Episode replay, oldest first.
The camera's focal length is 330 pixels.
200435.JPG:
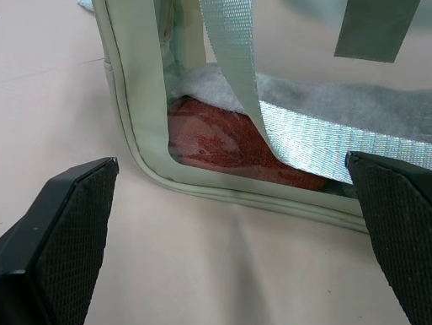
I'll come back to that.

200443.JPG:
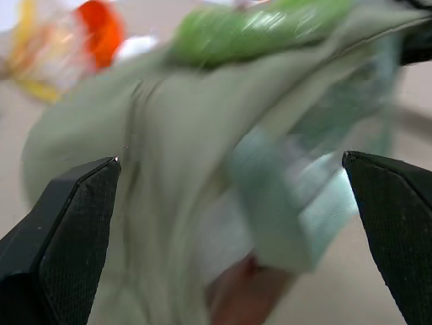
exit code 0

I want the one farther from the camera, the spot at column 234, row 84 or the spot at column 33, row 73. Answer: The spot at column 33, row 73, it's more distant.
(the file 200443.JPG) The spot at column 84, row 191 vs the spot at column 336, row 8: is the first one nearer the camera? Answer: yep
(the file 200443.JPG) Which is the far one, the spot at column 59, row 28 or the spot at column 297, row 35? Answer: The spot at column 59, row 28, I'd say.
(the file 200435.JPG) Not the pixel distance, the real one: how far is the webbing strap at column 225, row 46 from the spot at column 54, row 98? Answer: Around 190 mm, point to point.
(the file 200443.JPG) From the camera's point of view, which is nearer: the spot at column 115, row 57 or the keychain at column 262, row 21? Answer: The closer one is the keychain at column 262, row 21.
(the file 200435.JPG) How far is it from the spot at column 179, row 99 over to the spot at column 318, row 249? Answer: 110 mm or so.
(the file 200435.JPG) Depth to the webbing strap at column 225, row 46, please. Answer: Approximately 118 mm.
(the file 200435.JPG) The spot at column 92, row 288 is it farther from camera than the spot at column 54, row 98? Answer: nope
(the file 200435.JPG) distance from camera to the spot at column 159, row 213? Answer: 178 mm.
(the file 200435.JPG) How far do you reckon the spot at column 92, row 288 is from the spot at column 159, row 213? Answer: Somewhere around 101 mm.
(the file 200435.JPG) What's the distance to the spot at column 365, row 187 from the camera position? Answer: The depth is 93 mm.
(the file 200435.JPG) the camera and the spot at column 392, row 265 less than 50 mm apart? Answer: nope
